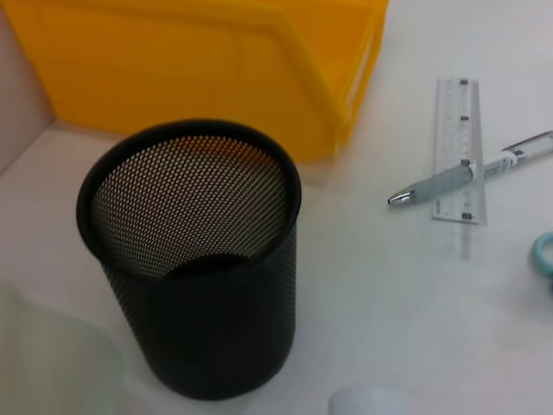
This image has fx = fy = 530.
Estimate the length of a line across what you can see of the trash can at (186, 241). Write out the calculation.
Actual size ~ 12.3 cm
Edges: (180, 392), (192, 121)
Apparent size = sqrt((192 - 180)**2 + (392 - 121)**2) = 271 px
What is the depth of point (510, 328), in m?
0.267
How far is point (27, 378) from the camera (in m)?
0.238
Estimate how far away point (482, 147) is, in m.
0.355
